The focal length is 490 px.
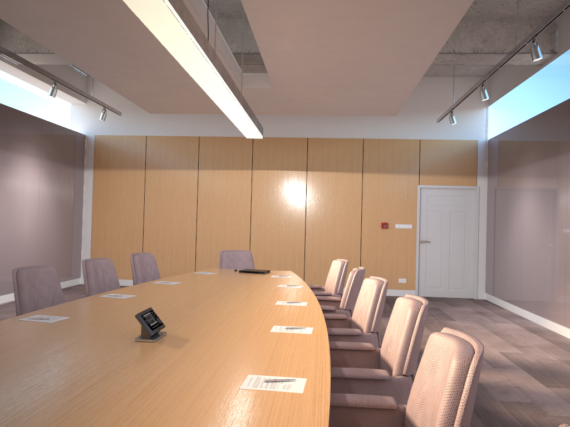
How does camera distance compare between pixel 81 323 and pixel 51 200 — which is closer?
pixel 81 323

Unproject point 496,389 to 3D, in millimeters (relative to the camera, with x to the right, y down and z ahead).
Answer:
(1780, 1485, 4160)

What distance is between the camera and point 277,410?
62.7 inches

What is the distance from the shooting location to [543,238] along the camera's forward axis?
22.8 ft

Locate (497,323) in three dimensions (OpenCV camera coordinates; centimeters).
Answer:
(305, 157, 706)

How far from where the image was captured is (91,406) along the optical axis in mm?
1587

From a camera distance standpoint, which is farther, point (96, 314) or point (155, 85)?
point (155, 85)

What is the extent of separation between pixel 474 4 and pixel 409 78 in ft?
5.31

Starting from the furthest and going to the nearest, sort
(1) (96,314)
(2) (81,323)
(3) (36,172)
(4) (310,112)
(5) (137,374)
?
(3) (36,172)
(4) (310,112)
(1) (96,314)
(2) (81,323)
(5) (137,374)

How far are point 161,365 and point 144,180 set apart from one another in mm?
8335

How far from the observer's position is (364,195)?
960cm

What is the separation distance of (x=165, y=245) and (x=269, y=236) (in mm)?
2116

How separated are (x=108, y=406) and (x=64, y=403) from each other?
144mm

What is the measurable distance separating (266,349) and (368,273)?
7.42 meters

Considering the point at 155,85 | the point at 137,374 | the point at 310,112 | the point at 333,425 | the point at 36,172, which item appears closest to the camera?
the point at 137,374

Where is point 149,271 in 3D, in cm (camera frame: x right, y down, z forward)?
(-161, 68, 586)

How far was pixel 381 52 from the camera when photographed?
496 cm

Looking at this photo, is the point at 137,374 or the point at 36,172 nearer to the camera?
the point at 137,374

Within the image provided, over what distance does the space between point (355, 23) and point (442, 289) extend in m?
6.55

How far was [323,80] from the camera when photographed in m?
6.00

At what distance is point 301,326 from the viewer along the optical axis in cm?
290

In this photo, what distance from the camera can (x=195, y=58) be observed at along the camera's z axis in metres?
3.17

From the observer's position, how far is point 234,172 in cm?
981
